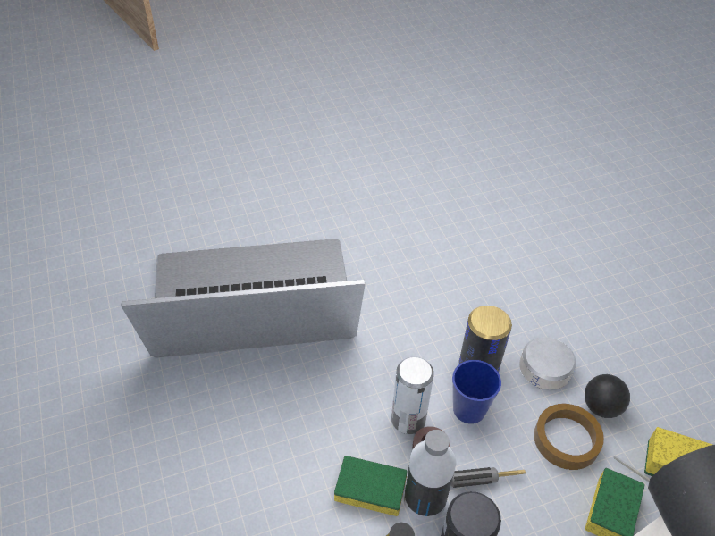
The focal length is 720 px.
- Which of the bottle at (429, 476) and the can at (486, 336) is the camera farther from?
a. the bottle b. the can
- b
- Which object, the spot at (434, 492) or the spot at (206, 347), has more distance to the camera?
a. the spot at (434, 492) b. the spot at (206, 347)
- b
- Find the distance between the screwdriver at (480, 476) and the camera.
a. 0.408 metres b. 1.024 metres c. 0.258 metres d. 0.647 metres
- b
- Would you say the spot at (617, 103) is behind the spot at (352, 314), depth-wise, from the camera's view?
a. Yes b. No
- a
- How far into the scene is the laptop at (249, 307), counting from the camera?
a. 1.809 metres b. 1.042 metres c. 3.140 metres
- b
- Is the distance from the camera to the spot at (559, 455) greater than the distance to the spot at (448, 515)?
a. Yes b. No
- a
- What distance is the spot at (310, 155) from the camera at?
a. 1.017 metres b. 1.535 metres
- b
